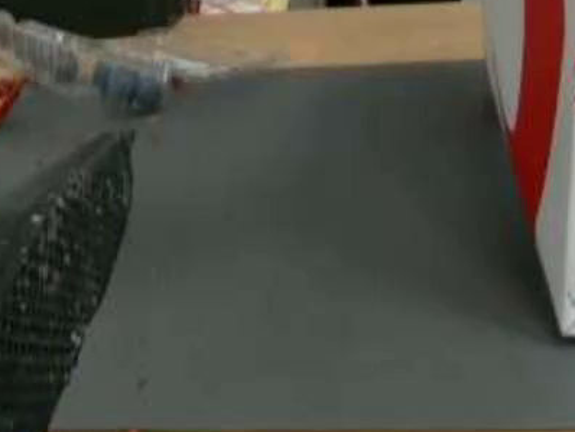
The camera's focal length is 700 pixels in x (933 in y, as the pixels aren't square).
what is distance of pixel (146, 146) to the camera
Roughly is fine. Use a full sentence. The depth of pixel (146, 146) is 0.48 meters.
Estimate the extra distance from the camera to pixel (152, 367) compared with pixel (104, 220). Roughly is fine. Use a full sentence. Relative to the camera, pixel (152, 367) is deeper than pixel (104, 220) by 0.16 meters.
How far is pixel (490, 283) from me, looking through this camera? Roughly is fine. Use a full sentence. Pixel (490, 283) has a depth from the camera of 0.29 meters.
